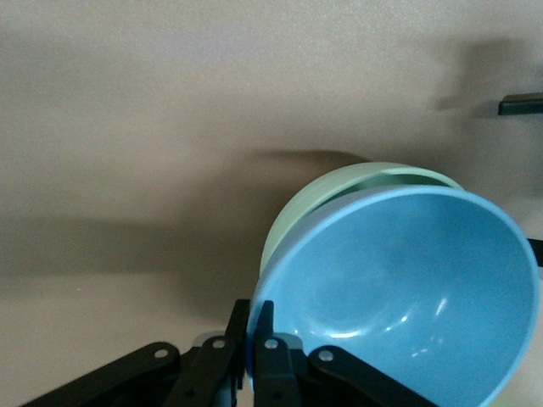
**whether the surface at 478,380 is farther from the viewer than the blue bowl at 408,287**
No

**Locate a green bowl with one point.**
340,182

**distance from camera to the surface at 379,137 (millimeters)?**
204 mm

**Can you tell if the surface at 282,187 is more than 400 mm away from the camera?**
No

